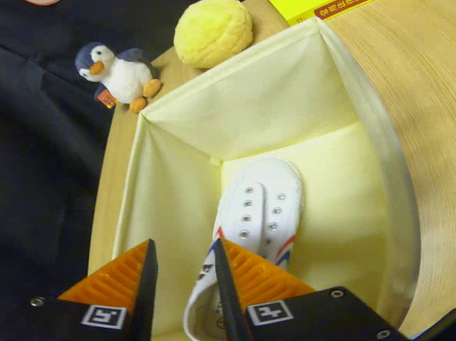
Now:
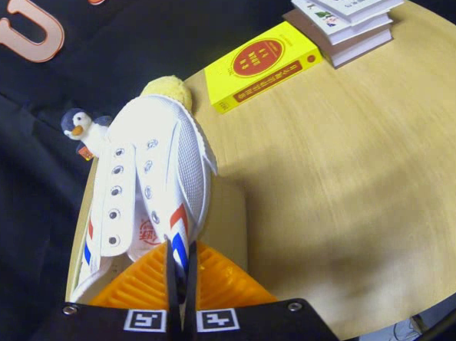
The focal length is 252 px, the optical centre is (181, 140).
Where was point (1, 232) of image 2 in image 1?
[7, 208]
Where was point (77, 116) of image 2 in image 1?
[97, 50]
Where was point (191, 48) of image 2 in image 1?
out of view
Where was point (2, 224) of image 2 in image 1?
[8, 197]
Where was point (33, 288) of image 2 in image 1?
[47, 273]
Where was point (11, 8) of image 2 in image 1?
out of view
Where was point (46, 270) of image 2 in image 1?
[62, 250]
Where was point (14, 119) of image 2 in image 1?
[20, 75]
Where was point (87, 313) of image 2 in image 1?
on the gripper
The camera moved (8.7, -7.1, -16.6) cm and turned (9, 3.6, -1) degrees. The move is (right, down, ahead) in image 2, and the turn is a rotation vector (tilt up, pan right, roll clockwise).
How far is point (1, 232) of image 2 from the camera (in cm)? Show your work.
Match in image 1: (7, 208)
Lens distortion: too large to triangulate
Estimated depth ≈ 75.6 cm
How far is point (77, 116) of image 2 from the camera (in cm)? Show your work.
Match in image 1: (97, 50)
Lens distortion: too large to triangulate
Estimated depth ≈ 71.7 cm
